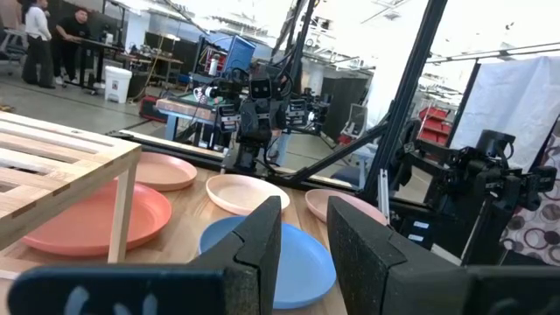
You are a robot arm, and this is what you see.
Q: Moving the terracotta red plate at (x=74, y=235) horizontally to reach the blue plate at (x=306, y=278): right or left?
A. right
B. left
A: A
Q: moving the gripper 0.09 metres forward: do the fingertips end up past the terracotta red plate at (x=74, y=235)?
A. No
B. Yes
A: A
